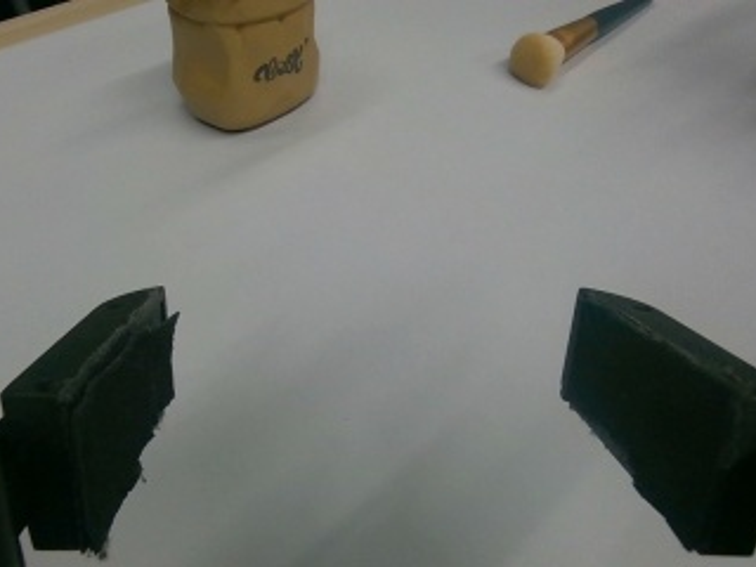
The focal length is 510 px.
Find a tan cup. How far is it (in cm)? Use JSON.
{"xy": [244, 43], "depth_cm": 25.3}
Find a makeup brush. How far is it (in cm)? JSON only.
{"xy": [542, 50], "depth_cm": 30.8}
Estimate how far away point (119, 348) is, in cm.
7.8
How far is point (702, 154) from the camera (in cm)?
27.7
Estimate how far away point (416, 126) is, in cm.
29.4
